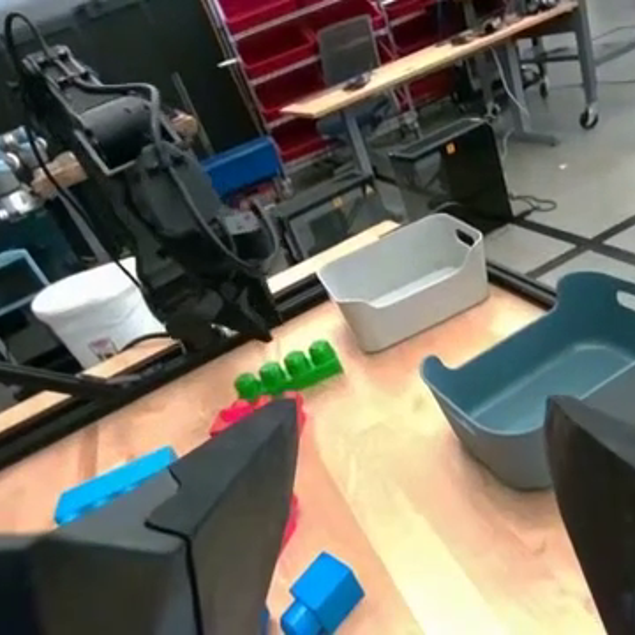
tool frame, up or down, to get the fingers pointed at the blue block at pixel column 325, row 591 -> down
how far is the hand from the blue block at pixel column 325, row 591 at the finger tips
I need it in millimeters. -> ~329 mm
